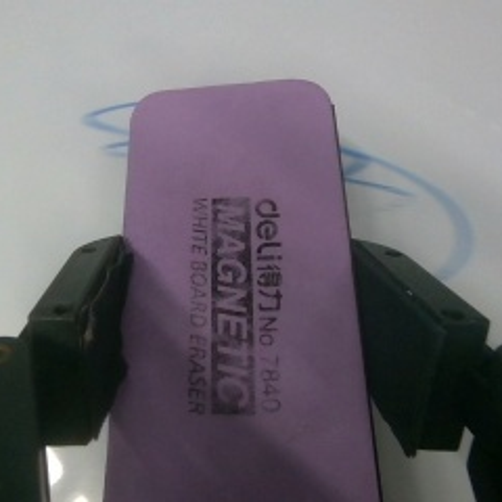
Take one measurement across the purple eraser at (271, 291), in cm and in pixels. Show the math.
Real size ≈ 4.1 cm
Opposite edges: (130, 291), (352, 291)
Size in the image = 352 − 130 = 222 px
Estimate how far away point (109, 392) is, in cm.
7.8
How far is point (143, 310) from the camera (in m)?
0.085
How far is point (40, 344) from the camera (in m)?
0.068
